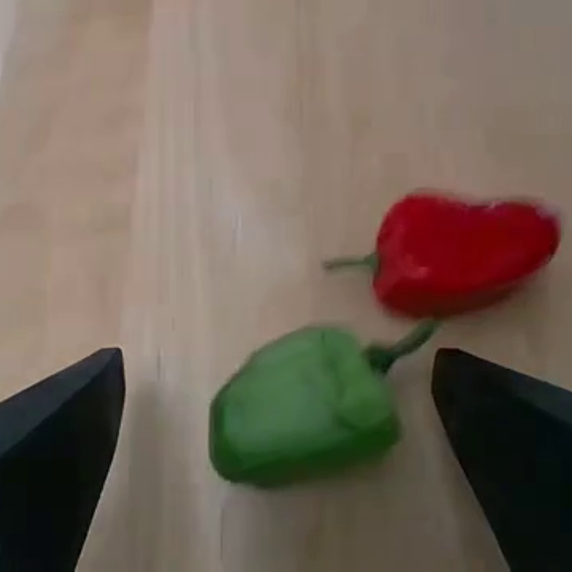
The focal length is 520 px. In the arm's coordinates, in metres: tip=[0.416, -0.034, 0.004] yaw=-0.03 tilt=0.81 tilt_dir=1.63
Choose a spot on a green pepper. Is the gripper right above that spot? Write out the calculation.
Green pepper: at (302, 404)
Going straight down, the gripper lands at: (281, 381)
Error right in the image ≈ 0.003 m
Error up in the image ≈ -0.008 m
Image right, in the arm's axes = (cos(yaw), sin(yaw)) = (cos(-0.03), sin(-0.03)) = (1.000, -0.030)
Image up, in the arm's axes = (-sin(yaw), cos(yaw)) = (0.030, 1.000)
Move = error right * image right + error up * image up = 0.003 * (1.000, -0.030) + (-0.008) * (0.030, 1.000) = (0.003, -0.008) m
Target = tip + move = (0.416, -0.034) + (0.003, -0.008) = (0.419, -0.042) m
Distance to move = sqrt(0.003^2 + (-0.008)^2) = 0.009 m
Lined up (within 0.02 m)? 0.009 < 0.02, so yes
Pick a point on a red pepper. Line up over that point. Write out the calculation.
Red pepper: at (461, 251)
Going straight down, the gripper lands at: (281, 381)
Error right in the image ≈ 0.036 m
Error up in the image ≈ 0.021 m
Image right, in the arm's axes = (cos(yaw), sin(yaw)) = (cos(-0.03), sin(-0.03)) = (1.000, -0.030)
Image up, in the arm's axes = (-sin(yaw), cos(yaw)) = (0.030, 1.000)
Move = error right * image right + error up * image up = 0.036 * (1.000, -0.030) + 0.021 * (0.030, 1.000) = (0.037, 0.020) m
Target = tip + move = (0.416, -0.034) + (0.037, 0.020) = (0.453, -0.014) m
Distance to move = sqrt(0.037^2 + 0.020^2) = 0.042 m
Lined up before the move (within 0.02 m)? 0.042 >= 0.02, so no
